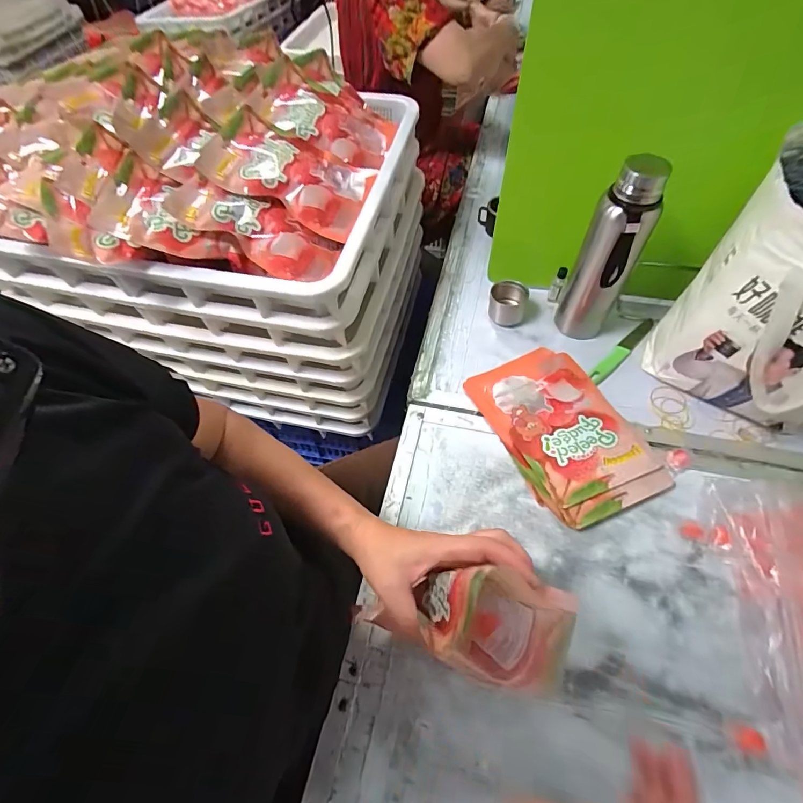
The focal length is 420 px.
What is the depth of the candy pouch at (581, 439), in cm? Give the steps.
Endpoints: (514, 358), (618, 514)
Real span ≈ 26.4 cm
Span in the image = sqrt((618 - 514)^2 + (514 - 358)^2) = 187 px
Depth = focal length * real span / span in the image = 420 * 26.4 / 187 = 59.3 cm
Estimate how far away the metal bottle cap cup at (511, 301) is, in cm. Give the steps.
Endpoints: (507, 280), (507, 328)
Real span ≈ 8.1 cm
Span in the image = 328 - 280 = 48 px
Depth = focal length * real span / span in the image = 420 * 8.1 / 48 = 70.9 cm
